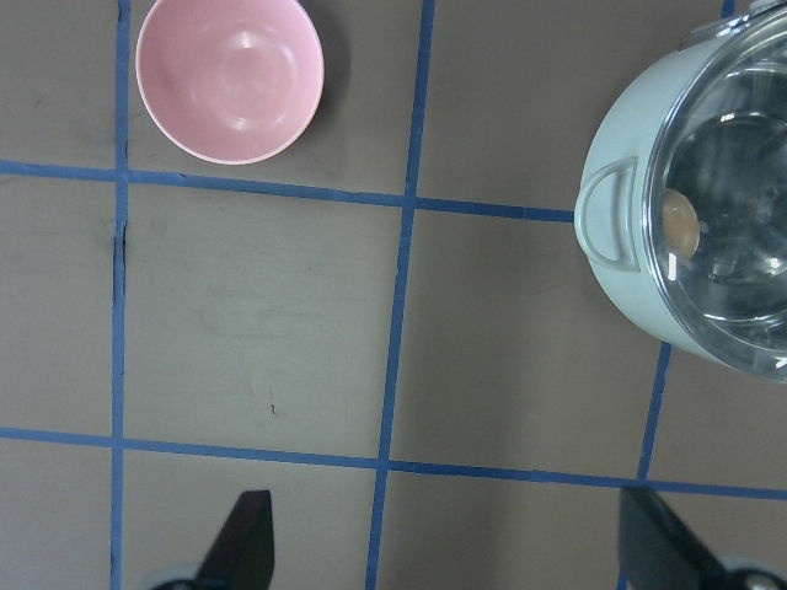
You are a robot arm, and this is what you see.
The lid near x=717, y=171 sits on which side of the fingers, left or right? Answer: Right.
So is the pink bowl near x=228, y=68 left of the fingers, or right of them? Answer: Left.
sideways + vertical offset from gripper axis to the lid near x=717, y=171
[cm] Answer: Right: 23.6 centimeters, then up: 12.5 centimeters.
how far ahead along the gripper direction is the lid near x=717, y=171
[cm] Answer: About 29.4 centimeters.
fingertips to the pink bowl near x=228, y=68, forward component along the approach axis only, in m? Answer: About 0.314 meters.
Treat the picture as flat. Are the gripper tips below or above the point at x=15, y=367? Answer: Below.
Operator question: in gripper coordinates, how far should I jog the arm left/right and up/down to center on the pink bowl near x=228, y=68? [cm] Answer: Left: 14.7 centimeters, then up: 20.7 centimeters.
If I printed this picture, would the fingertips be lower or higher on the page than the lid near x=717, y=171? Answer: Lower.
